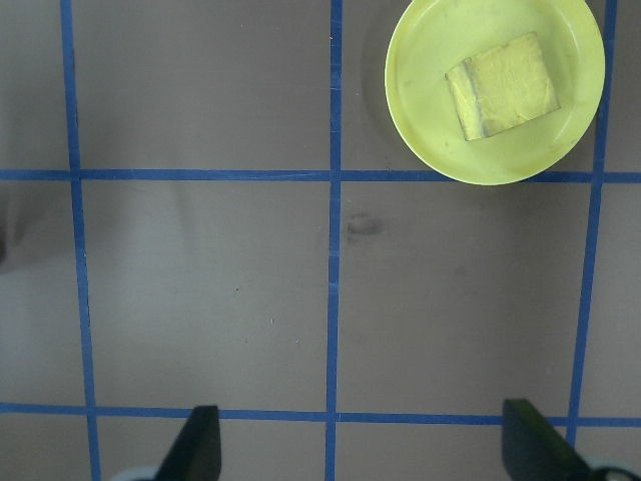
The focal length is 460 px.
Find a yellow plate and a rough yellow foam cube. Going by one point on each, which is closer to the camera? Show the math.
Yellow plate: pixel (439, 32), depth ≈ 39.8 cm
Rough yellow foam cube: pixel (502, 89), depth ≈ 34.7 cm
Depths: 34.7 < 39.8
Closer: rough yellow foam cube
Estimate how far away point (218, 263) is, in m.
0.440
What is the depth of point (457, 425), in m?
0.458
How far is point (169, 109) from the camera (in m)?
0.418
